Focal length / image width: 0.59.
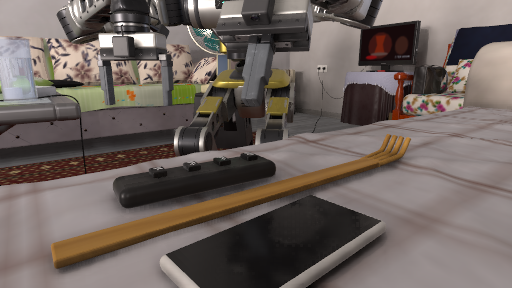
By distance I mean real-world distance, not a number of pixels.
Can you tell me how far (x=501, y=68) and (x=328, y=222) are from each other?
109.8 centimetres

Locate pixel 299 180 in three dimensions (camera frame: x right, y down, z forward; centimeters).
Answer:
(4.6, 3.9, 32.8)

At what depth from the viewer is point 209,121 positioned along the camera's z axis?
983 millimetres

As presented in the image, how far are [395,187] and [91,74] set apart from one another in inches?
108.86

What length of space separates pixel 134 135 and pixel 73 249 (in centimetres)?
290.4

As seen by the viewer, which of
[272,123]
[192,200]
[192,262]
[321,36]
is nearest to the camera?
[192,262]

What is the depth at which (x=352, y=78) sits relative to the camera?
9.979ft

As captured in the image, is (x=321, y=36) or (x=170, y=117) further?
(x=321, y=36)

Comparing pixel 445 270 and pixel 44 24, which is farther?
pixel 44 24

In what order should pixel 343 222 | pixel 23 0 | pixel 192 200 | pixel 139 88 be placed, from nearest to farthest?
pixel 343 222 < pixel 192 200 < pixel 139 88 < pixel 23 0

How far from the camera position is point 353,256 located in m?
0.211

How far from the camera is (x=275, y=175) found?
36.3 cm

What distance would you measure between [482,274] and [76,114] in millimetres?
811

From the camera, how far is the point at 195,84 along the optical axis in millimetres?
2761

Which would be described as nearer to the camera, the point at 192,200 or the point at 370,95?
the point at 192,200

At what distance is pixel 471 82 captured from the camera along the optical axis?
1.053 meters

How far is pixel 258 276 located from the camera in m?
0.170

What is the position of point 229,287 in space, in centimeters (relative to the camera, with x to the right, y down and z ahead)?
(-1.4, 7.5, 16.2)

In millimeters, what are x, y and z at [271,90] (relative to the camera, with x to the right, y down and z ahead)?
(58, -201, 1157)

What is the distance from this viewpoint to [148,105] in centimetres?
248.7

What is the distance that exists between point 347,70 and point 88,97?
279.5cm

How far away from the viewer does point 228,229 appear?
0.221 metres

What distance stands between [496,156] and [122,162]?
2013mm
